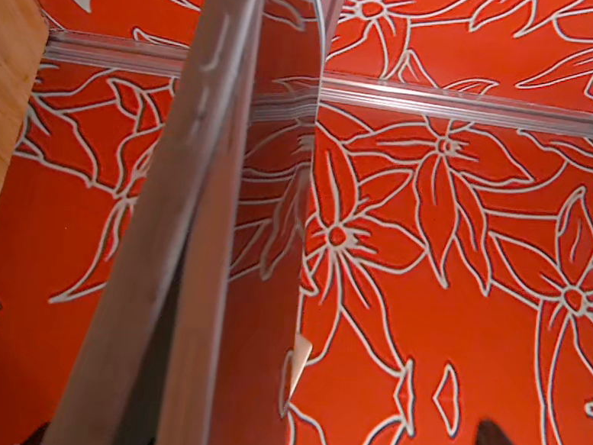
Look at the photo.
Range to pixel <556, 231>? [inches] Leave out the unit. 33.0
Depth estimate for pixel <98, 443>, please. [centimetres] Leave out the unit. 7.8
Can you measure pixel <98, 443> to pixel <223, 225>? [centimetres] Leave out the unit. 3.3
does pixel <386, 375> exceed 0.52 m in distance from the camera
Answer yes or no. Yes
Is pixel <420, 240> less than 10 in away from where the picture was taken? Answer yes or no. No
